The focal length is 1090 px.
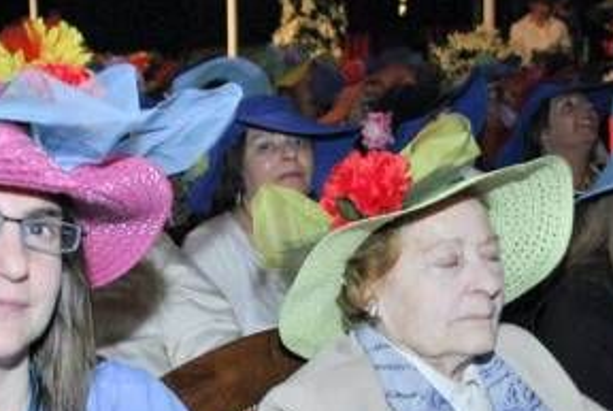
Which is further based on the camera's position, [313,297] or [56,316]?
[313,297]

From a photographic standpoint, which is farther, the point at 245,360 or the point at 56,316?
the point at 245,360

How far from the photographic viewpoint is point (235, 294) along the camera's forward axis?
3564 millimetres

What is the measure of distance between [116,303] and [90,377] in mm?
1317

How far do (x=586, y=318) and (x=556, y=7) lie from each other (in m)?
7.91

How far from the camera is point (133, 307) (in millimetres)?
3137

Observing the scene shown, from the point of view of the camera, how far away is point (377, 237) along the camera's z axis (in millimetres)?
2146

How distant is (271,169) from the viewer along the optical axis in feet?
12.9

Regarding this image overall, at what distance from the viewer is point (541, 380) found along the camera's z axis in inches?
92.6

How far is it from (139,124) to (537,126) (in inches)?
150

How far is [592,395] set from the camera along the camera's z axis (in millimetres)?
2476

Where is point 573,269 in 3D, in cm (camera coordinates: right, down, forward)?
(64, 16, 270)

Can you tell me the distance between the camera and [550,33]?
9901mm

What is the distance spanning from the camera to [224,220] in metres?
3.78

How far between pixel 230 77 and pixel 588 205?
1886 millimetres

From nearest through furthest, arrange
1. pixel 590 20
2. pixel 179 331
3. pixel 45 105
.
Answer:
pixel 45 105, pixel 179 331, pixel 590 20

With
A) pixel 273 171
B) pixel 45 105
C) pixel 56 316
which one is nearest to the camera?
pixel 45 105

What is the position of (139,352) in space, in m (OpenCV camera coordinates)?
(-0.47, 0.41, 3.01)

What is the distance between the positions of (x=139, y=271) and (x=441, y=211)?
132 cm

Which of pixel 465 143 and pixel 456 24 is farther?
pixel 456 24

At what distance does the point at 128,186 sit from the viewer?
174 cm

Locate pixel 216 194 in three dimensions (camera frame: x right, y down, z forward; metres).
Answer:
(-0.34, -0.04, 4.09)

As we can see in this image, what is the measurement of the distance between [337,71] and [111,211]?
13.5ft
